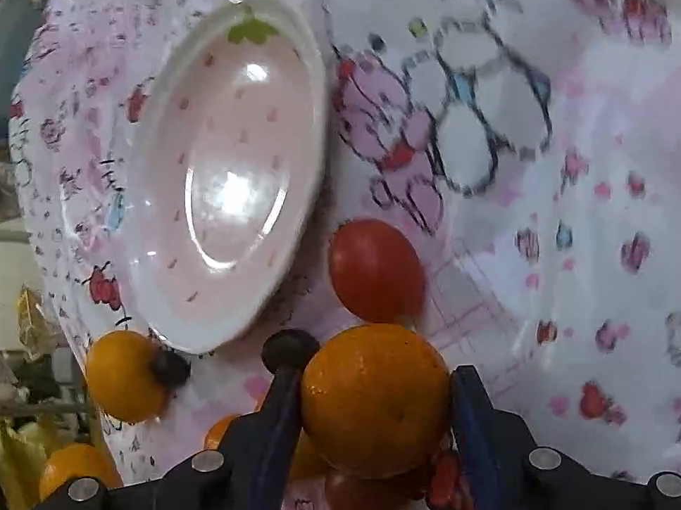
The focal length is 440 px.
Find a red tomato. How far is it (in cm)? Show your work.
Pixel: (377, 269)
Endpoints: (328, 268), (425, 273)
Size in pixels = sqrt((425 - 328)**2 + (273 - 268)**2) = 97 px
Physical size ~ 3.3 cm
Distance from the camera = focal length * physical size / size in pixels = 440 * 3.3 / 97 = 15.0 cm
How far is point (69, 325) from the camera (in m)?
0.40
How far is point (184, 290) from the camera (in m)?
0.24
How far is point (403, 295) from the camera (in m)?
0.14
